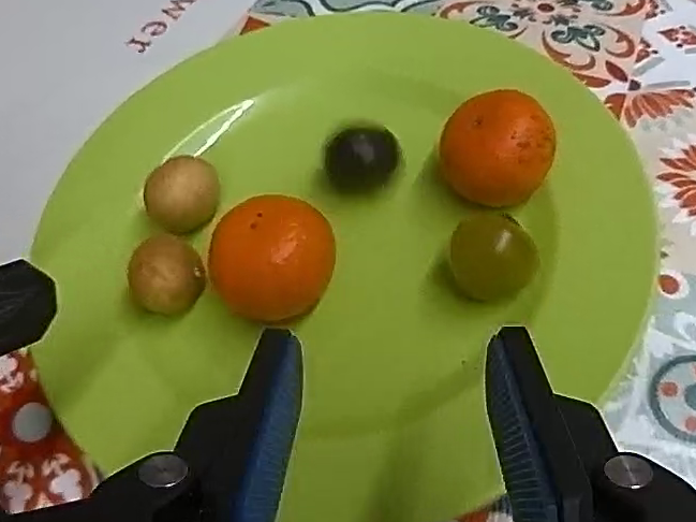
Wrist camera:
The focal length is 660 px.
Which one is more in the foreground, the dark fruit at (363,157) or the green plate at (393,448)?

green plate

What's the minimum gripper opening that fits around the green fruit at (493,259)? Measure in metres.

0.027

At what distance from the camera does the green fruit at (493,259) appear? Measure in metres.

0.193

